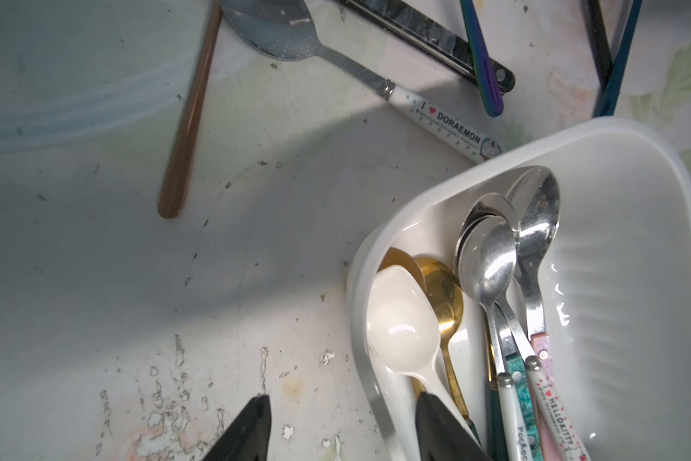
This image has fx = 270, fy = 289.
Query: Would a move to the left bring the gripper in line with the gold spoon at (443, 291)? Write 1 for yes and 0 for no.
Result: 0
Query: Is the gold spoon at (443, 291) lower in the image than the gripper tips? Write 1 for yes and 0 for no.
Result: 0
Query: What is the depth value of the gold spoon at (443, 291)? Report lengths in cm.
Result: 15.8 cm
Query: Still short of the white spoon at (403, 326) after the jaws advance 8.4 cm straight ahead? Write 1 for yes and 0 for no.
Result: 0
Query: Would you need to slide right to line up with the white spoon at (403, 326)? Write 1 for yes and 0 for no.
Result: 1
